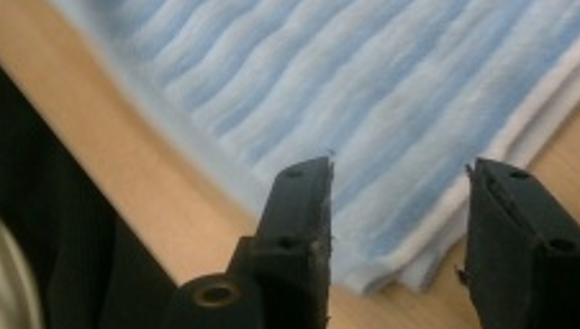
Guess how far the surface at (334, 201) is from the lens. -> approx. 18.1 centimeters
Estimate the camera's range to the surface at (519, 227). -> approx. 7.7 centimeters
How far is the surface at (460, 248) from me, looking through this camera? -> approx. 16.0 centimeters
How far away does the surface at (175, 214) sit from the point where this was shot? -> approx. 20.4 centimeters
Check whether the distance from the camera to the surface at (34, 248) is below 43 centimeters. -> yes
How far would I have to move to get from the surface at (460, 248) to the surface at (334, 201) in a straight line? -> approx. 4.3 centimeters
